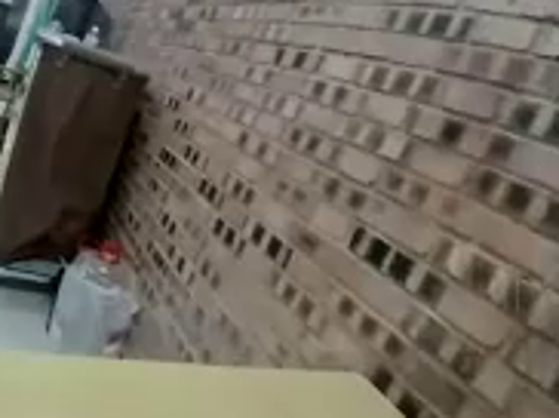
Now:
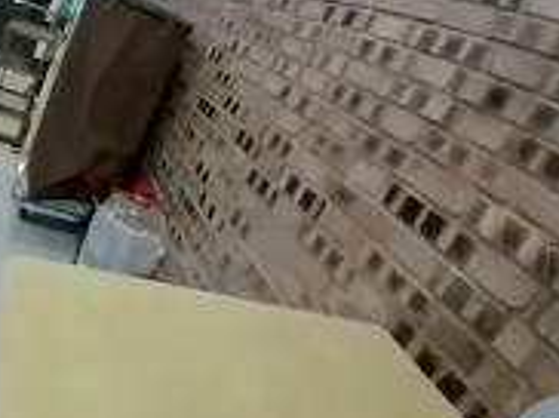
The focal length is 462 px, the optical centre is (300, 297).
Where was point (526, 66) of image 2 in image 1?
[478, 96]
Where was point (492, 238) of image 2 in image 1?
[461, 275]
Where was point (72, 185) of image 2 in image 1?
[40, 246]
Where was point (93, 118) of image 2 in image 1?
[56, 176]
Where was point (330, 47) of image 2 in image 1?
[283, 91]
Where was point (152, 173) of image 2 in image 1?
[119, 227]
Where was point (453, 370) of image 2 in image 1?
[435, 413]
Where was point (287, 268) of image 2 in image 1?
[260, 318]
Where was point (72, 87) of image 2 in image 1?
[32, 146]
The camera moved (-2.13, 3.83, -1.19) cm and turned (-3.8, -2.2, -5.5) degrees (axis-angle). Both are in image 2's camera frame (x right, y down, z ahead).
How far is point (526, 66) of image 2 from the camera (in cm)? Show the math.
Same point in image 1: (478, 96)
Lens distortion: too large to triangulate
Depth ~ 66.6 cm
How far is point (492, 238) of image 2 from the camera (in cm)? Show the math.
Same point in image 1: (461, 275)
Lens distortion: too large to triangulate
Depth ~ 68.4 cm
